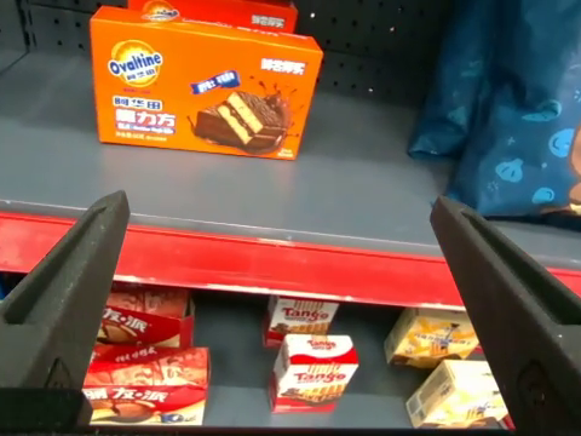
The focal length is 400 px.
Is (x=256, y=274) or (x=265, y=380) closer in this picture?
(x=256, y=274)

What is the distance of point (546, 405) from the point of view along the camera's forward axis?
7.9 centimetres

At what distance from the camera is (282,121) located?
33.9cm

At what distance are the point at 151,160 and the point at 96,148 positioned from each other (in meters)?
0.050

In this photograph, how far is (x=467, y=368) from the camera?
1.909 ft

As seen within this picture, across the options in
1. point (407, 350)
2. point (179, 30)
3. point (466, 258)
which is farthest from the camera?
point (407, 350)

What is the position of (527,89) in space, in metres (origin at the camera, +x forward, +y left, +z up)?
(0.308, -0.175, 0.096)

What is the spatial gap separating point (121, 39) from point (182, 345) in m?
0.444

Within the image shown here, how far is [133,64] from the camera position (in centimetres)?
29.2

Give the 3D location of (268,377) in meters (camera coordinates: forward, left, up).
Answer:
(0.635, 0.036, -0.256)

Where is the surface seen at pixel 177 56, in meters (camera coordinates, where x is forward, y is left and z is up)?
(0.293, 0.086, 0.123)

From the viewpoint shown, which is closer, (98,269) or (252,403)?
(98,269)

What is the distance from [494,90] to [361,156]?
0.122 m

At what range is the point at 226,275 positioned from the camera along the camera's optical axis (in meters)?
0.283

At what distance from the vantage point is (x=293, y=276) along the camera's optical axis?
0.957ft

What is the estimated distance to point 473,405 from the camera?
58.5cm

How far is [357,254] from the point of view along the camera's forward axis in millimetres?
294

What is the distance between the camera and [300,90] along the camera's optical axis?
1.063 ft

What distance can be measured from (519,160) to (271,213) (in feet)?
0.639

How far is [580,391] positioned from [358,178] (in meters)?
0.298

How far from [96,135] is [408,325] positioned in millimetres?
526

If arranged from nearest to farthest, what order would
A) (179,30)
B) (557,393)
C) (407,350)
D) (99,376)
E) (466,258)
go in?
1. (557,393)
2. (466,258)
3. (179,30)
4. (99,376)
5. (407,350)

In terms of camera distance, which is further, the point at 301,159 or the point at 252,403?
the point at 252,403
